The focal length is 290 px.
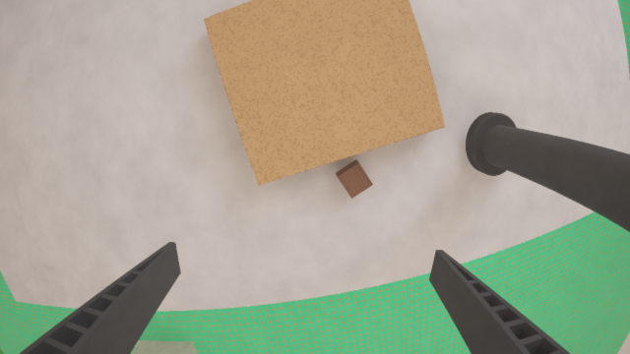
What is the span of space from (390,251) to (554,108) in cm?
36.5

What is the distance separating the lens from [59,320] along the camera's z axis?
4.880ft

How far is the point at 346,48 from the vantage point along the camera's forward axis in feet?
0.978

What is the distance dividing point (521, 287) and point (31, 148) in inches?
94.90

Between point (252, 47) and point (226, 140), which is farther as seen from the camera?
point (226, 140)

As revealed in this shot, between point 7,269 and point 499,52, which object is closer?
point 499,52

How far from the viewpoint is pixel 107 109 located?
0.330m

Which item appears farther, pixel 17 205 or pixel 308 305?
pixel 308 305

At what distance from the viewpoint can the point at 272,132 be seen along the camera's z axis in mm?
317

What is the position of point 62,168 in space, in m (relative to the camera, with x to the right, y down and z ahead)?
(-0.406, -0.013, 0.345)

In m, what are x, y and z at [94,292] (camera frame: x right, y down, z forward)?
(-0.412, 0.215, 0.403)

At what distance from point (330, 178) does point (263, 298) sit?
211 mm

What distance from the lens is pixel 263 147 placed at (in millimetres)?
321

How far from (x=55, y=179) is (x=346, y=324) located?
1566 mm

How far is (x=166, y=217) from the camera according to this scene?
1.223ft

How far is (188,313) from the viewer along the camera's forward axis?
146.0 cm

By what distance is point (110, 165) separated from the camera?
1.148 ft
